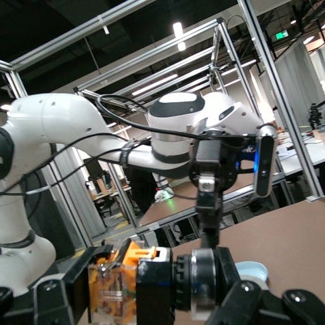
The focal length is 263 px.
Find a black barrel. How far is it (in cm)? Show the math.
Location: (155, 287)
Edges: (136, 286), (173, 286)
Span in the image = 173 - 136 = 37 px
Real span ~ 1.8 cm
Depth = focal length * real span / span in the image = 263 * 1.8 / 37 = 12.8 cm
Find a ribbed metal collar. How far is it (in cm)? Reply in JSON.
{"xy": [201, 283], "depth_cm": 12.9}
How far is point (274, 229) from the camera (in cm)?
109.6
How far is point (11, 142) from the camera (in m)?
0.522
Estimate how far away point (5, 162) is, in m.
0.525
